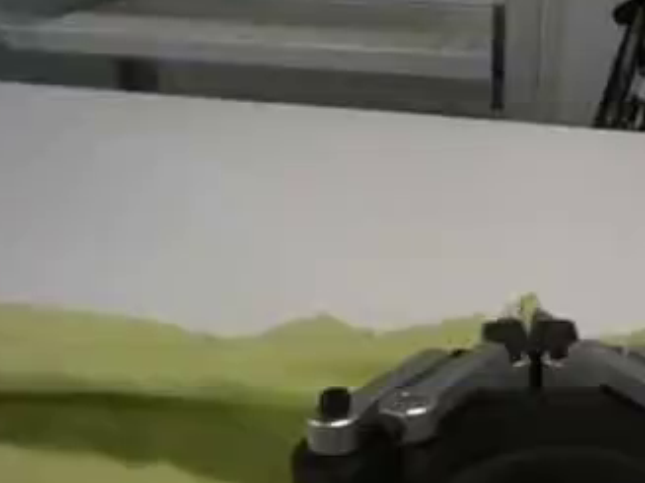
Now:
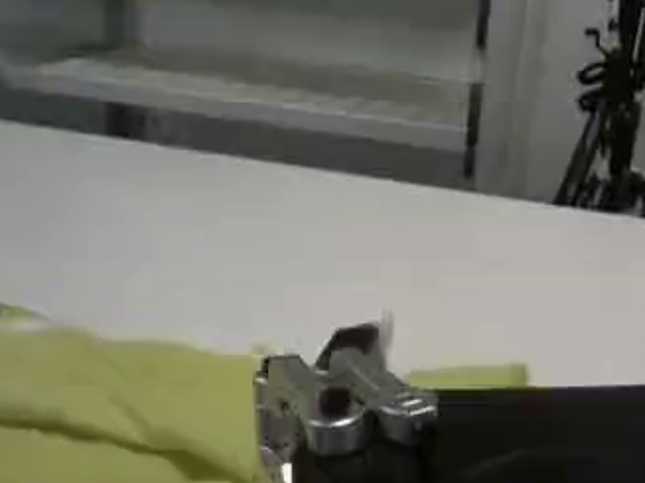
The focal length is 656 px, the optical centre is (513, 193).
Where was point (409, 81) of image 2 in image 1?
[427, 8]
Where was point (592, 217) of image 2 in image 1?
[639, 139]
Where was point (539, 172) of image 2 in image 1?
[573, 97]
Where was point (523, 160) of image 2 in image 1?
[555, 85]
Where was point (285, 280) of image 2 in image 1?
[286, 245]
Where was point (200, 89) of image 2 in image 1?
[205, 34]
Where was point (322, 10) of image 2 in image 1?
out of view
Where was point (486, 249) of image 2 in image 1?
[521, 190]
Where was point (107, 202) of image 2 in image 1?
[89, 165]
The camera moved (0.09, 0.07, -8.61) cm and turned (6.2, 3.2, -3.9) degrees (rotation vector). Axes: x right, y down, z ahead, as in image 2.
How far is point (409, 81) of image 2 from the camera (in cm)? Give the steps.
Match in image 1: (427, 8)
Lens distortion: small
With the camera's turn undone = (427, 8) rotated by (-6.2, -3.2, 3.9) degrees = (402, 75)
Disparity in x = 402 − 409 = -7 px, too small to triangulate
Depth ≈ 142.4 cm
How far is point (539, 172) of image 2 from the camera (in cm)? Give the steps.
Match in image 1: (573, 97)
Lens distortion: small
With the camera's turn undone = (573, 97) rotated by (-6.2, -3.2, 3.9) degrees = (540, 172)
Disparity in x = 540 − 539 = 1 px, too small to triangulate
Depth ≈ 165.7 cm
